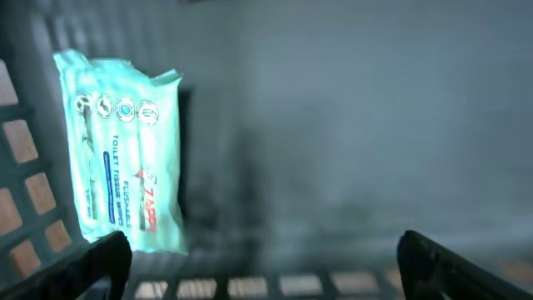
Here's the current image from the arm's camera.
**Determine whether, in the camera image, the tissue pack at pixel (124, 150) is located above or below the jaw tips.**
Above

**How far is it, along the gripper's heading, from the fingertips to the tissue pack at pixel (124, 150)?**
Approx. 72 millimeters

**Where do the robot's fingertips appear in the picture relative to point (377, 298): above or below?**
Above

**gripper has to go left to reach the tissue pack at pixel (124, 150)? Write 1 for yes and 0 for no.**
1

